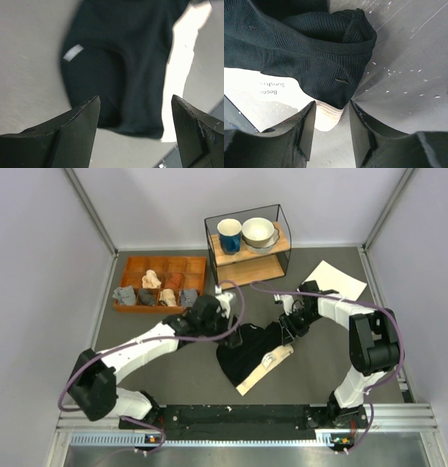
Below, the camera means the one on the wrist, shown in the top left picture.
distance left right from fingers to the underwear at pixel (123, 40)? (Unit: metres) Left: 0.018 m.
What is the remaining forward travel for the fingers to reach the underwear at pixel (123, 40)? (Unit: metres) Approx. 0.121 m.
